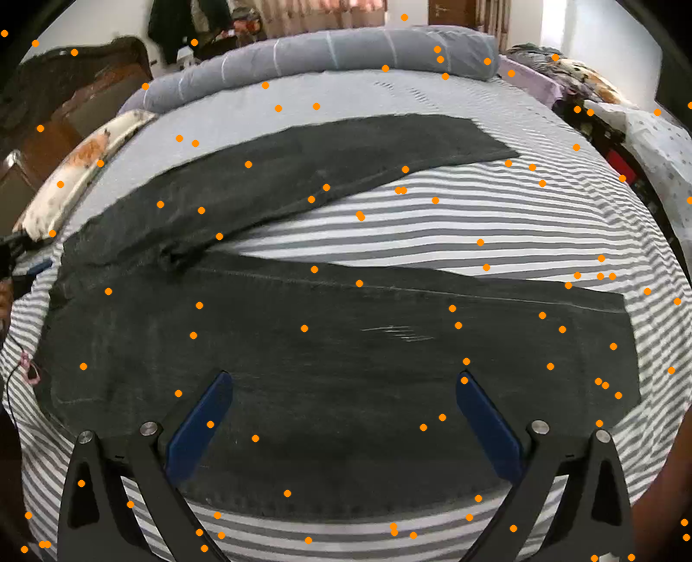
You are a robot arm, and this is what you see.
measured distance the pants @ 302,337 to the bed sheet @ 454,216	197 millimeters
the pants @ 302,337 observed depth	203 millimeters
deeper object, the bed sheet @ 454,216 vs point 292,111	Point 292,111
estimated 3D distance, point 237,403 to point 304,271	125 millimeters
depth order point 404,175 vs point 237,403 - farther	Point 404,175
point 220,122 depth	464 millimeters
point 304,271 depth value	232 millimeters
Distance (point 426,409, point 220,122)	651 millimeters
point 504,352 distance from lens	185 millimeters
